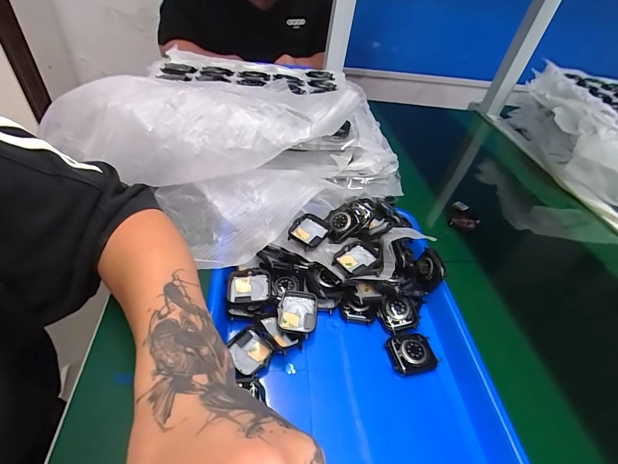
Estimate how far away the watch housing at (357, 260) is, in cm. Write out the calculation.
Opposite edges: (333, 259), (380, 259)
Actual size ≈ 5.0 cm
Size in pixels = 380 - 333 = 47 px
Focal length ≈ 320 px
Distance from the camera = focal length · actual size / size in pixels = 320 · 5.0 / 47 = 34.0 cm
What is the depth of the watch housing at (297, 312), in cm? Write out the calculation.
Opposite edges: (297, 291), (297, 333)
Actual size ≈ 4.1 cm
Size in pixels = 333 - 291 = 42 px
Distance from the camera = focal length · actual size / size in pixels = 320 · 4.1 / 42 = 31.2 cm
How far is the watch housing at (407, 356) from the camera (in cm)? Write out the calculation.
Opposite edges: (387, 354), (434, 354)
Actual size ≈ 4.6 cm
Size in pixels = 434 - 387 = 47 px
Distance from the camera = focal length · actual size / size in pixels = 320 · 4.6 / 47 = 31.3 cm
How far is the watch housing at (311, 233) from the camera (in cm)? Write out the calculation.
Opposite edges: (293, 221), (324, 238)
Actual size ≈ 4.0 cm
Size in pixels = √((324 - 293)² + (238 - 221)²) = 35 px
Distance from the camera = focal length · actual size / size in pixels = 320 · 4.0 / 35 = 36.6 cm
